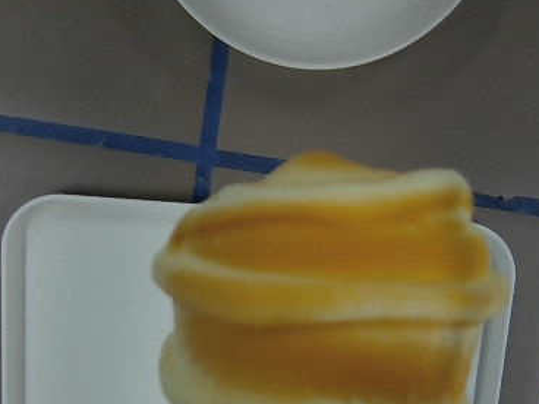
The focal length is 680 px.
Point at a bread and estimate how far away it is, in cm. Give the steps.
Position in the image: (334, 289)
Edge pixels: (169, 400), (495, 273)
Apparent size = sqrt((495 - 169)^2 + (400 - 273)^2) = 350 px
Actual size ≈ 6.1 cm
Distance = focal length * actual size / apparent size = 680 * 6.1 / 350 = 11.9 cm
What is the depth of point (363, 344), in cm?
11.1
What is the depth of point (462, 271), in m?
0.114
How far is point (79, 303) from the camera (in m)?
0.417
